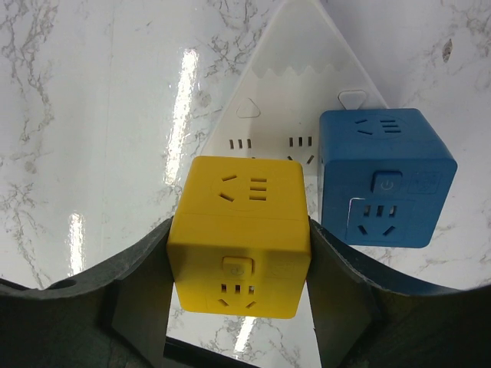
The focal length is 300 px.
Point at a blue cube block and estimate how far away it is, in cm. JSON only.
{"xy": [387, 169], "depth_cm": 14.1}
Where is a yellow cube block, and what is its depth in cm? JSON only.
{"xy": [239, 241], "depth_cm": 11.9}
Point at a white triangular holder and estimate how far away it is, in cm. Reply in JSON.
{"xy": [302, 73], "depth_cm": 18.0}
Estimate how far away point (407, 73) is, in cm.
20.8
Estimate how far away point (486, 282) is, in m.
0.259
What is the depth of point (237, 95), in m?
0.193
